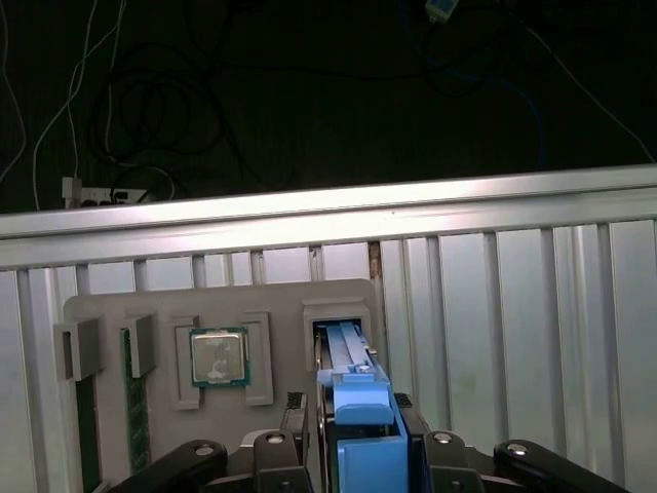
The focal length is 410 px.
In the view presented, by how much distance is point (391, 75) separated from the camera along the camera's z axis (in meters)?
1.095

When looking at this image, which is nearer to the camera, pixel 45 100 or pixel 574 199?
pixel 574 199

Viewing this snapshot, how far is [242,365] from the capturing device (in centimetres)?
25.5

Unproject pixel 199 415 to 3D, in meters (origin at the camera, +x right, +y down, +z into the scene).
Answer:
(-0.085, 0.108, 0.267)

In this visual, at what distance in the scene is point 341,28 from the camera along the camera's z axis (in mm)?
1089

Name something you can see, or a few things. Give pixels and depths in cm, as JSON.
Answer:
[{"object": "disk", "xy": [349, 354], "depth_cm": 17.3}, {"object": "ribbed aluminium table", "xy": [513, 309], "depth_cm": 27.8}, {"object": "processor chip", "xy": [218, 357], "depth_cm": 25.5}, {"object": "grey holder plate", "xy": [155, 309], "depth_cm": 26.4}]

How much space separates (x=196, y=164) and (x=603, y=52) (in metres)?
1.154

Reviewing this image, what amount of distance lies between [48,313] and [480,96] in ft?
3.698

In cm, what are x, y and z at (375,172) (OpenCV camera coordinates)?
(12.6, -21.6, 110.1)

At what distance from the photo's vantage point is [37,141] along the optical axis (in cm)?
110.8

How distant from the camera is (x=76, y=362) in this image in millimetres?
244

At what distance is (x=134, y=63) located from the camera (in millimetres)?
1096

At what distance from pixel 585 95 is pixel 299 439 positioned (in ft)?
4.322

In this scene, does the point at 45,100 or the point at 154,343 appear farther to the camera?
the point at 45,100

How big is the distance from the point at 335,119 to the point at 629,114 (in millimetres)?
814

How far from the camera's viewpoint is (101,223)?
0.892 feet

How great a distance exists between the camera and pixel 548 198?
0.907ft

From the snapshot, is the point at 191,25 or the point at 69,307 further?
the point at 191,25
